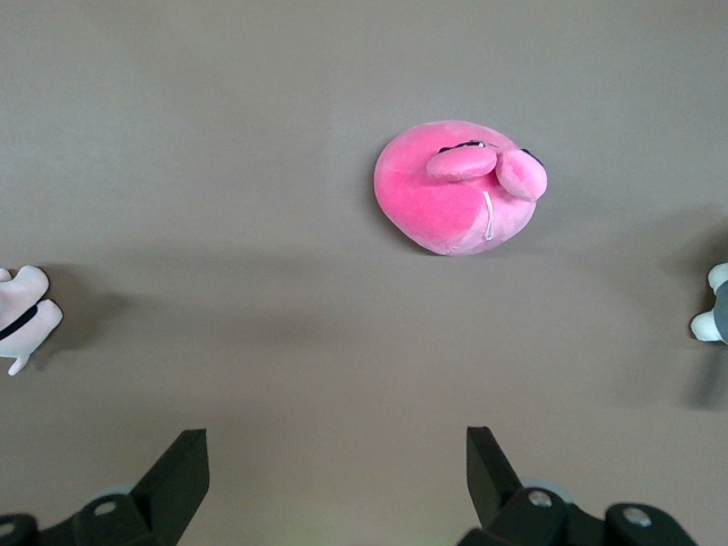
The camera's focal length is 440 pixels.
So how far away from us is the point at 188,322 in this picture?
(a) 162.8 cm
(b) 100.1 cm
(c) 61.6 cm
(c)

Has the point at 81,131 got more than 130 cm of space between it and the camera?
(a) Yes
(b) No
(b)

Quick one: depth of the point at 532,330?
(a) 61.6 cm
(b) 28.2 cm
(a)

Estimate how far from the lens the point at 676,386 is.
(a) 62.9 cm
(b) 125.1 cm
(a)

Is the camera more than 20 cm away from the point at 321,287?
(a) Yes
(b) No
(a)

In this picture, how far from the camera is the point at 654,481?
(a) 33.1 cm
(b) 65.4 cm
(b)

Along the viewing direction, how far away is the point at 31,456?
(a) 65.1 cm
(b) 19.1 cm
(c) 35.3 cm
(a)

how far away is the point at 654,481 from the point at 321,287
(a) 6.2 cm
(b) 13.0 cm
(c) 57.7 cm
(d) 27.4 cm
(c)

